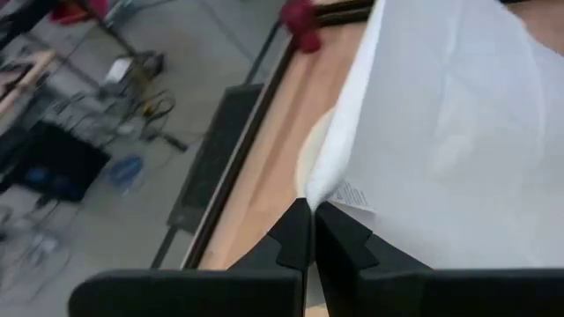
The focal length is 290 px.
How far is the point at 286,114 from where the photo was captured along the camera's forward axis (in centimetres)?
67.1

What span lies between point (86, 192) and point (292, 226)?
105.98 inches

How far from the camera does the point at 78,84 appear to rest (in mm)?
2478

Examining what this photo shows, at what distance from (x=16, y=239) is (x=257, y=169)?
2.777 m

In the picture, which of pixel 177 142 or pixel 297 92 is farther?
pixel 177 142

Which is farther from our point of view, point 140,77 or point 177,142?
point 140,77

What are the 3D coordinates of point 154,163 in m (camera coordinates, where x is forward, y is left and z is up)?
(2.086, 0.951, -0.016)

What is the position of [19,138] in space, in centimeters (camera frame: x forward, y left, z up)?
(194.7, 182.5, 15.5)

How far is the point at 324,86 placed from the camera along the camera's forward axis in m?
0.667

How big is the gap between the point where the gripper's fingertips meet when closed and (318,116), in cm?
53.7

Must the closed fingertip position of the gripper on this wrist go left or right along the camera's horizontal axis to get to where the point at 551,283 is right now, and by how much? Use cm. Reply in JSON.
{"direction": "right", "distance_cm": 2.2}

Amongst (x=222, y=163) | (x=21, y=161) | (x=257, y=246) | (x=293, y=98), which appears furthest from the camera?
(x=21, y=161)

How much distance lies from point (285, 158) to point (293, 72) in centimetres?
25.7

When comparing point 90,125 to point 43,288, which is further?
point 90,125

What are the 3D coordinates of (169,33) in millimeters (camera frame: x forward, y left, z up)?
(3066, 1241, 1387)

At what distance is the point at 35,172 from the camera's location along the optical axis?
197.4 centimetres

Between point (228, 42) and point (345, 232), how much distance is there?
2.700 m

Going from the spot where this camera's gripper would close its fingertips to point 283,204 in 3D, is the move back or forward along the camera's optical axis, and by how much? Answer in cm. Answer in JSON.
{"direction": "forward", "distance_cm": 44.3}

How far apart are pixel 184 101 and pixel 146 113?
41.1 centimetres

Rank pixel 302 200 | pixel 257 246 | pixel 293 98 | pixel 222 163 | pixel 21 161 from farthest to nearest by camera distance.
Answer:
pixel 21 161, pixel 222 163, pixel 293 98, pixel 302 200, pixel 257 246

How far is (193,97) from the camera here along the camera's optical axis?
2.302 metres

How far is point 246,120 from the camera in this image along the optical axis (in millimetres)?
1043

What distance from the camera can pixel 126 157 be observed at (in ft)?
7.429

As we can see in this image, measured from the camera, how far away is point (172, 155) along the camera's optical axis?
2048 mm

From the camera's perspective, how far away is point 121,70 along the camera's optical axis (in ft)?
8.877

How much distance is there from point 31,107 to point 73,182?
1.990ft

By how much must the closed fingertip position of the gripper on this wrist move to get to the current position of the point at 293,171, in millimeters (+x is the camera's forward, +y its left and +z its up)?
(475, -8, -2)
